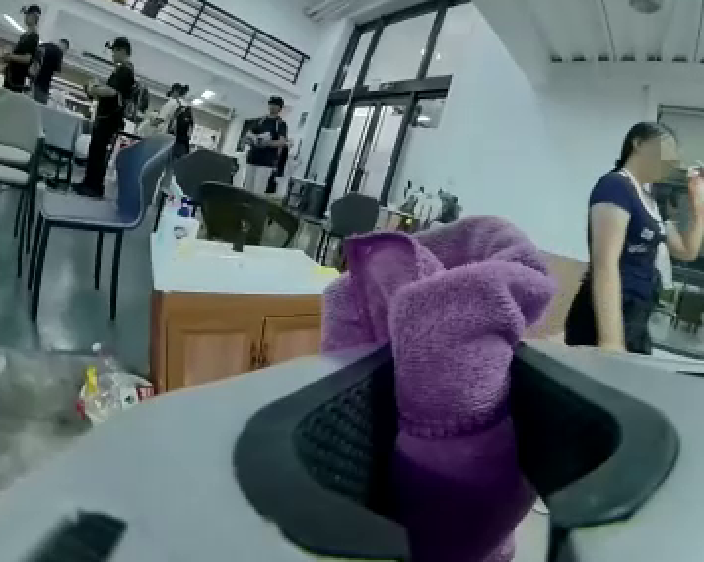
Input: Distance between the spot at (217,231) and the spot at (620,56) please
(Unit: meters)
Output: 3.28 metres
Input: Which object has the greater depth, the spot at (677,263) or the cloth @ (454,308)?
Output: the spot at (677,263)
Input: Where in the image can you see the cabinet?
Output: (225,336)
